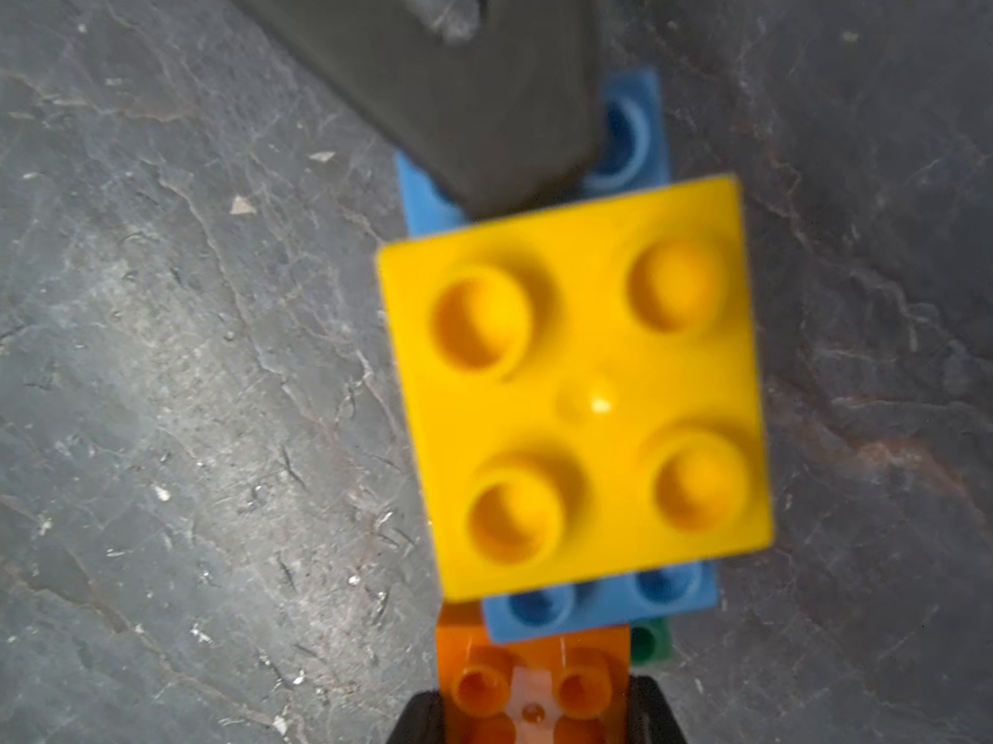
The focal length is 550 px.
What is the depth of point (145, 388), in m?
0.147
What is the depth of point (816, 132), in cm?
13.7
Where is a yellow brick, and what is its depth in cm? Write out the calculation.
Pixel: (573, 325)
Edges: (409, 422), (754, 360)
Apparent span = sqrt((754 - 409)**2 + (422 - 360)**2) = 351 px
Physical span ~ 3.1 cm
Depth = focal length * physical span / apparent span = 550 * 3.1 / 351 = 4.9 cm
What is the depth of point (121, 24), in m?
0.134
